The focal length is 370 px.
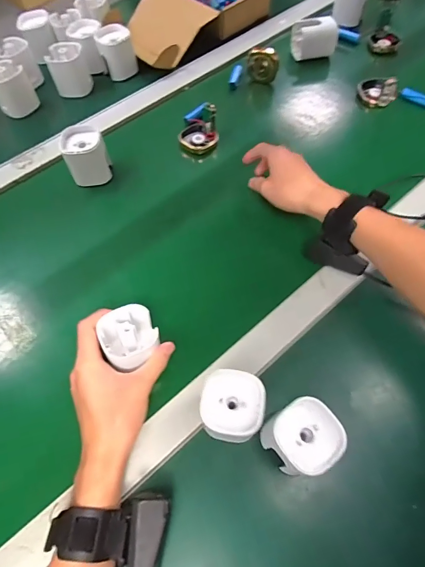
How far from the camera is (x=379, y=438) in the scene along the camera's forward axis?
0.406 m

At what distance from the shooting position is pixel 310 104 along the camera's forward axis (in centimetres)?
64.3

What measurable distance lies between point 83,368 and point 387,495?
333mm

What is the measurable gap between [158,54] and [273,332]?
537mm

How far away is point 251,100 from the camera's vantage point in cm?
66.7

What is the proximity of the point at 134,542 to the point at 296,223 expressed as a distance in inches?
15.23

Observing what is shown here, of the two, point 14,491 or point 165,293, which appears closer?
point 14,491

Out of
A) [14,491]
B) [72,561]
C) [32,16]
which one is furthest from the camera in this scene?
[32,16]

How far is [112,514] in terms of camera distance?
30.1 centimetres

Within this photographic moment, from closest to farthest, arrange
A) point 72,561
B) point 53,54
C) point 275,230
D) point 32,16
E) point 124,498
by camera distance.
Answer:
point 72,561, point 124,498, point 275,230, point 53,54, point 32,16

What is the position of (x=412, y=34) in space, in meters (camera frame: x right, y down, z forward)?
(0.507, -0.631, 0.932)

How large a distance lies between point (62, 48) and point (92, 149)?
0.246m

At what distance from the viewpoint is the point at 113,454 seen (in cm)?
31.4

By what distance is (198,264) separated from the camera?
524 mm

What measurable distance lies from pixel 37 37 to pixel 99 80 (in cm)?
12.8

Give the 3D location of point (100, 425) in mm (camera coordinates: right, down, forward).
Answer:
(-98, 124, 320)

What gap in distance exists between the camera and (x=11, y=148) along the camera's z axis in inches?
25.80

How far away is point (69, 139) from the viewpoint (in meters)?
0.515

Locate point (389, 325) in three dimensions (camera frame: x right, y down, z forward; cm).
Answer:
(20.0, 4.8, 41.6)

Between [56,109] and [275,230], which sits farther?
[56,109]

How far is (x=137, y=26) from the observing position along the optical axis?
0.715 m

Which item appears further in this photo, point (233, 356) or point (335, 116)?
point (335, 116)

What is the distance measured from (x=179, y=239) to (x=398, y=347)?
311mm
